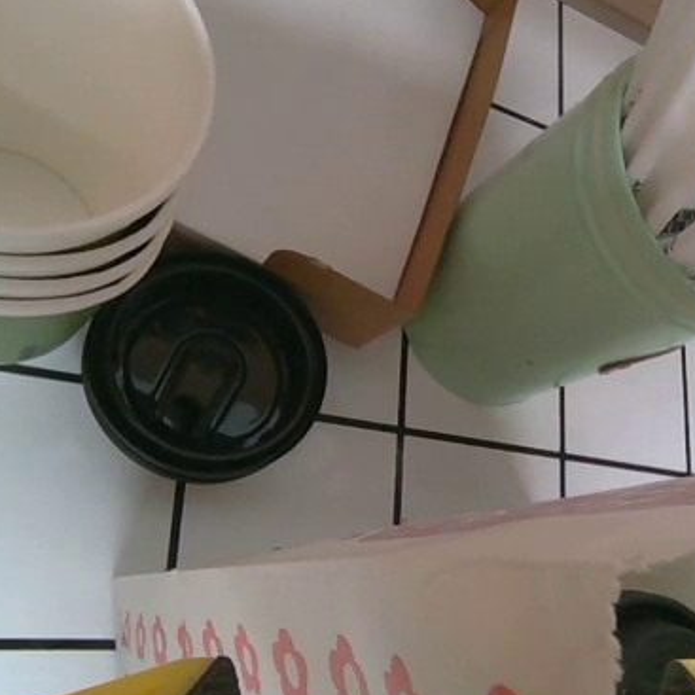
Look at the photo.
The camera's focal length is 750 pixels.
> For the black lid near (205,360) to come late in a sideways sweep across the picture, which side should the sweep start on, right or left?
right
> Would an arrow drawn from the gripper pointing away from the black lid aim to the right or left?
right
